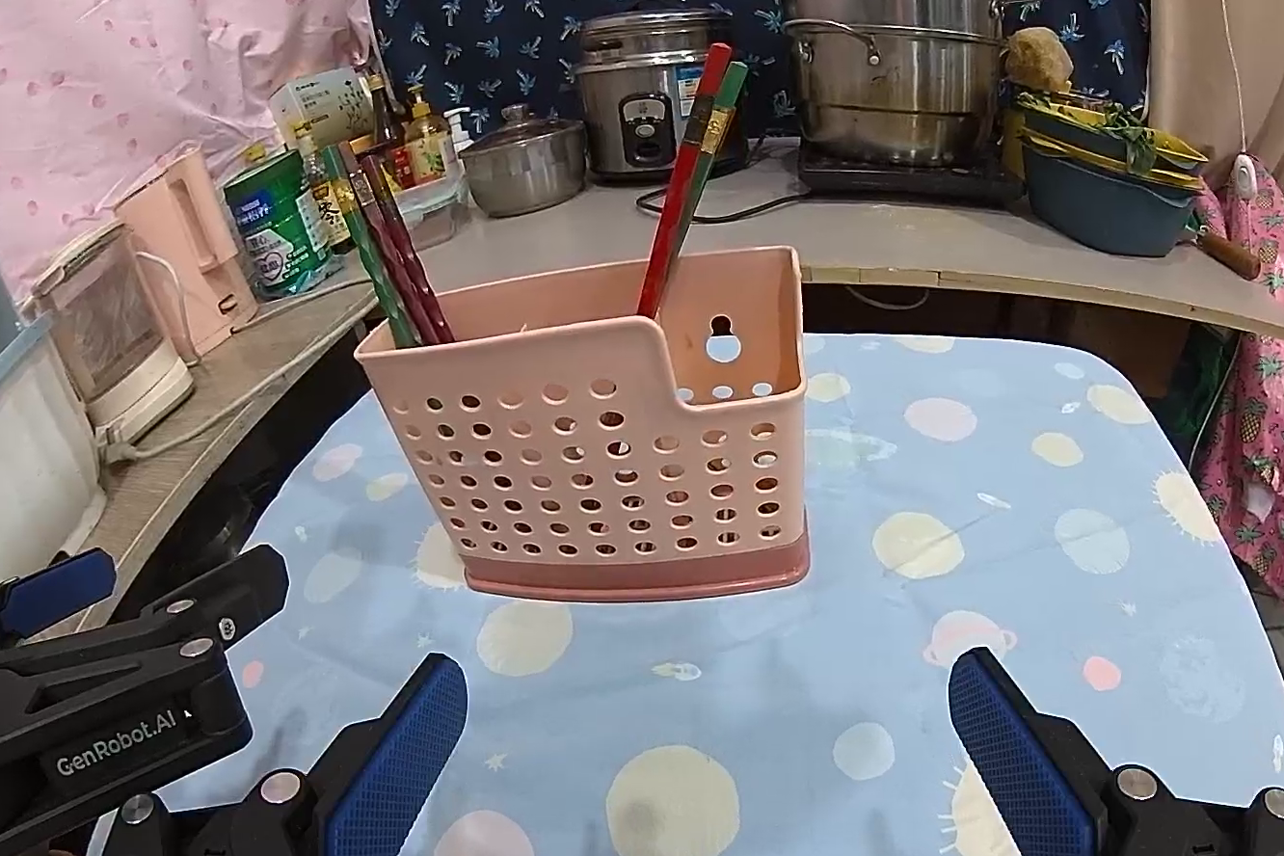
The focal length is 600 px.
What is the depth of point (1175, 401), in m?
0.647
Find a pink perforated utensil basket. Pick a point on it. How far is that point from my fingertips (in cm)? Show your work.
Where the fingertips would meet: pixel (713, 658), depth ≈ 12.9 cm
Pink perforated utensil basket: pixel (595, 452), depth ≈ 23.7 cm
Forward = object depth − fingertip depth = 23.7 − 12.9 = 10.8 cm
Right of the fingertips ≈ -4.7 cm
Down from the fingertips ≈ -5.3 cm
Total distance = √(forward² + right² + down²) = √(10.8² + (-4.7)² + (-5.3)²) = 12.9 cm
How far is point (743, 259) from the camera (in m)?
0.241
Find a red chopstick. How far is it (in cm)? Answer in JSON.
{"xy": [717, 61], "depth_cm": 16.5}
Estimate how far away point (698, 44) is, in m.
0.636
